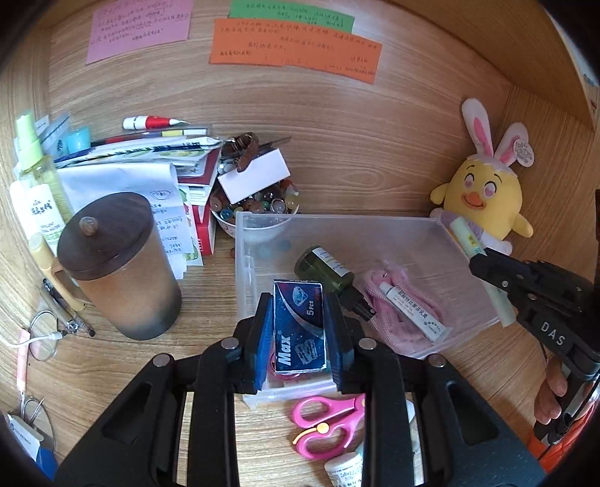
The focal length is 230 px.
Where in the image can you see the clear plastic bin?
(443, 225)

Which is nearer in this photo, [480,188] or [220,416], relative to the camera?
[220,416]

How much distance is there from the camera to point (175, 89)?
201 millimetres

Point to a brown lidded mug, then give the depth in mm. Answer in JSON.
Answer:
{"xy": [120, 262], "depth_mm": 112}

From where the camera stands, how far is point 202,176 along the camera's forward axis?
18.8 centimetres

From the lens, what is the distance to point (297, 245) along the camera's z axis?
0.858 ft

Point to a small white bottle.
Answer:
(343, 468)

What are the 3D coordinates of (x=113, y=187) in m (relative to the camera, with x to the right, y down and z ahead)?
(-0.152, -0.044, 0.138)

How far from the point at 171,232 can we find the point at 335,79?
264 mm

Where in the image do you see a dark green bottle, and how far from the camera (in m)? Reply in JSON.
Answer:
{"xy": [326, 268], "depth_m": 0.222}

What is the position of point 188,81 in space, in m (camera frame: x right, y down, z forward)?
(-0.131, -0.190, 0.199)

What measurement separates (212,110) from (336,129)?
6.51 inches

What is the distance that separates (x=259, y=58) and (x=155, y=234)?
0.223m

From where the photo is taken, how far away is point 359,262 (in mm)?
292

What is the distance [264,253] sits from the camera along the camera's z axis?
0.867 ft

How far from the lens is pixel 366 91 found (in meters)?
0.251

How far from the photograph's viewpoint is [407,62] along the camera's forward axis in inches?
8.71

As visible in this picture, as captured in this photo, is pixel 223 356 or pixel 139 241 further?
pixel 139 241

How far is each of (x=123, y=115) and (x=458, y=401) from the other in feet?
1.235

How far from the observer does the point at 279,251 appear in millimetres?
266

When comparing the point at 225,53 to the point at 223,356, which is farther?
the point at 225,53

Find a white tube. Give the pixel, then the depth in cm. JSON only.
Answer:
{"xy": [413, 313], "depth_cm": 18.1}
